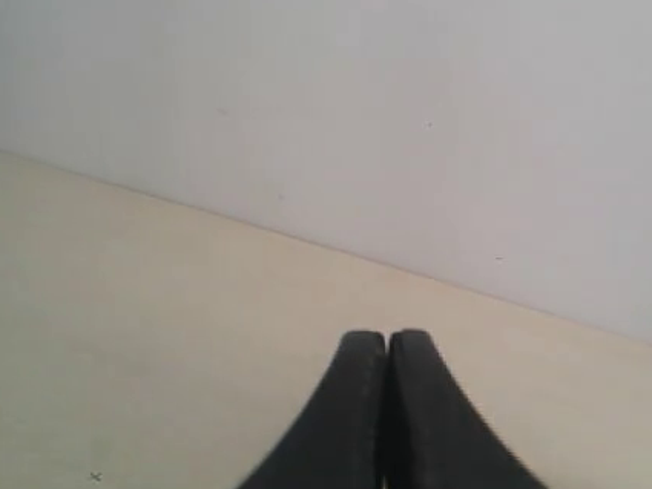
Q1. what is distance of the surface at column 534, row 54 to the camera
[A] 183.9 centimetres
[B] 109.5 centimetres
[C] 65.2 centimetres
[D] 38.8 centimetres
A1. C

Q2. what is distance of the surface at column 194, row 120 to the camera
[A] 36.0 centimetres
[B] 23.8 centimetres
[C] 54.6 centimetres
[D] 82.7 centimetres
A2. D

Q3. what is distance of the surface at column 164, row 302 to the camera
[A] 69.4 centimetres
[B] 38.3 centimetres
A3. A

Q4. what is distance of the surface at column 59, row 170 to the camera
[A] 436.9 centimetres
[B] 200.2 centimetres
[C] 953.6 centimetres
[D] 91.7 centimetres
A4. D

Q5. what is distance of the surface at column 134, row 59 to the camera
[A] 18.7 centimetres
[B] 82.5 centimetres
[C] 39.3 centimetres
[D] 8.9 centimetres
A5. B

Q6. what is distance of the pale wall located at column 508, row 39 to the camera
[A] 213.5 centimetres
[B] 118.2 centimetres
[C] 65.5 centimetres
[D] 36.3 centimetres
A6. C

